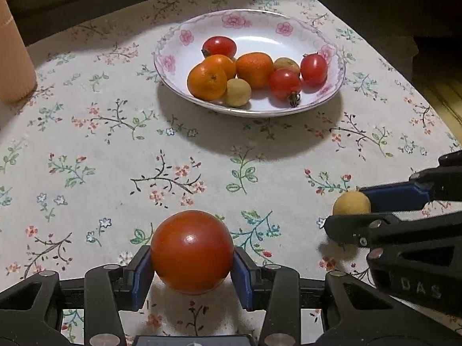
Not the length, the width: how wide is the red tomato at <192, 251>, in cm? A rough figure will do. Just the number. 4
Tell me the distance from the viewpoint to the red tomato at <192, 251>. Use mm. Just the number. 130
